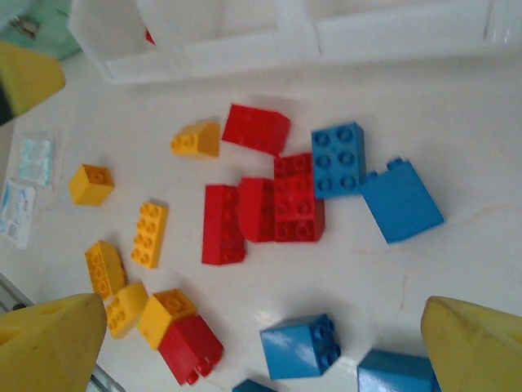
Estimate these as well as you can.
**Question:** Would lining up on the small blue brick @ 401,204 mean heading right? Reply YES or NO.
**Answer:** YES.

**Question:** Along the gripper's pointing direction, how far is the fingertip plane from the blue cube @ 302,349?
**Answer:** Around 68 millimeters to go.

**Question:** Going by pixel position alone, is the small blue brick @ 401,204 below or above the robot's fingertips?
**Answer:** The small blue brick @ 401,204 appears above the robot's fingertips in the 2D image.

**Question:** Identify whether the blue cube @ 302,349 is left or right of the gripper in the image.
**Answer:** It's right for the blue cube @ 302,349.

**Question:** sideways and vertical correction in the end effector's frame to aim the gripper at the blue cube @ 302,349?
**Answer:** It's 25 millimeters to the right and 105 millimeters down.

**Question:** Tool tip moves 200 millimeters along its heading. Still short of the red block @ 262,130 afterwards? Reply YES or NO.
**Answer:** NO.

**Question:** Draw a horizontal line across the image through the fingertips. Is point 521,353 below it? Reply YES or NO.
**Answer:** YES.

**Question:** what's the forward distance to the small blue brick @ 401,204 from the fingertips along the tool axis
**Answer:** Roughly 88 millimeters.

